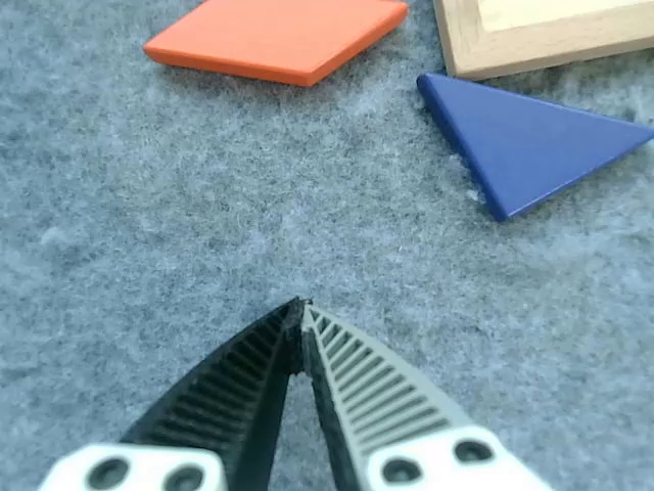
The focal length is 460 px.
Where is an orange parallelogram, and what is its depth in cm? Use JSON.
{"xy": [275, 36], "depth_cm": 12.6}
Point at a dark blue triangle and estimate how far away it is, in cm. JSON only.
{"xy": [530, 143], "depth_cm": 12.0}
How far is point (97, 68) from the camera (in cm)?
13.9
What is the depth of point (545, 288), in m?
0.125
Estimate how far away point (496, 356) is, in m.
0.125
